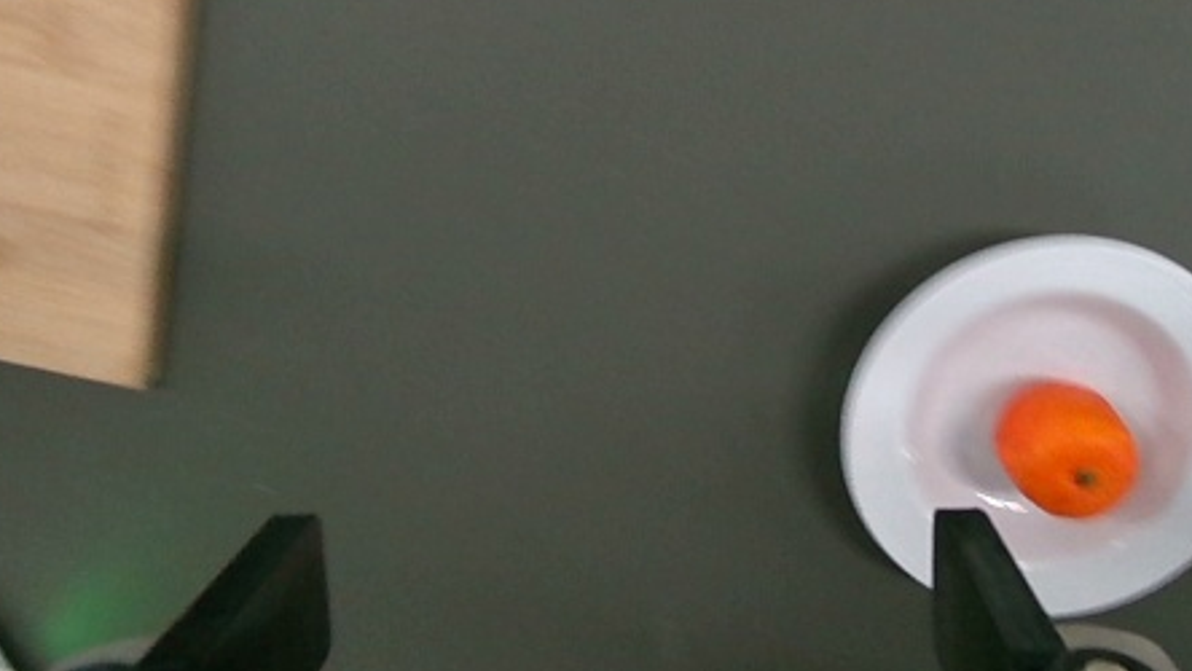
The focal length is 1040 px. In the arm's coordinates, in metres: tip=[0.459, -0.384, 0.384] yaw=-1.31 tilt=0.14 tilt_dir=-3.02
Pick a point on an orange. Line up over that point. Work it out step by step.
Orange: at (1067, 446)
Where the gripper would land: (691, 139)
Gap right in the image ≈ 0.188 m
Gap up in the image ≈ -0.152 m
Image right, in the arm's axes = (cos(yaw), sin(yaw)) = (cos(-1.31), sin(-1.31)) = (0.258, -0.966)
Image up, in the arm's axes = (-sin(yaw), cos(yaw)) = (0.966, 0.258)
Move = gap right × image right + gap up × image up = 0.188 × (0.258, -0.966) + (-0.152) × (0.966, 0.258) = (-0.098, -0.221) m
New position = tip + move = (0.459, -0.384) + (-0.098, -0.221) = (0.361, -0.605) m
Length of the move = √((-0.098)² + (-0.221)²) = 0.242 m
Lined up before moving (within 0.02 m)? 0.242 ≥ 0.02, so no
